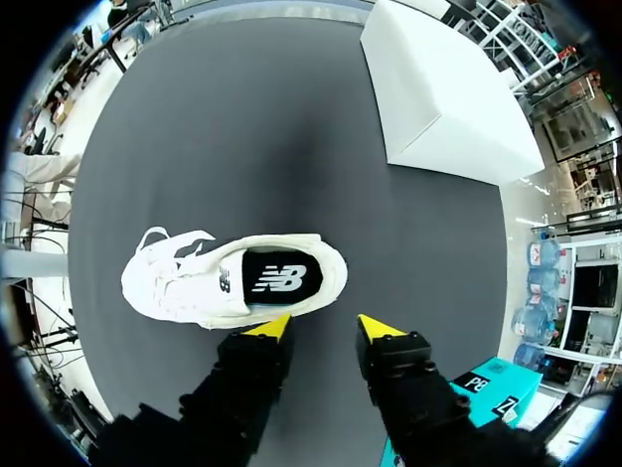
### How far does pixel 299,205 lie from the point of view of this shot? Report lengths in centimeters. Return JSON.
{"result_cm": 27.1}

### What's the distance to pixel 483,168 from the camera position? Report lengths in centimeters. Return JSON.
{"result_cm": 25.0}

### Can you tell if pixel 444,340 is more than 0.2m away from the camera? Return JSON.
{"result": true}

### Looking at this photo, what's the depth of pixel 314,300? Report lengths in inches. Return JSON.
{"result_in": 6.5}

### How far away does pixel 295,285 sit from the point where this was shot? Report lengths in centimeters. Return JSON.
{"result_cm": 21.7}

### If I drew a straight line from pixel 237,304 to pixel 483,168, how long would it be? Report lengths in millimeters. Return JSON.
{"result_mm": 397}

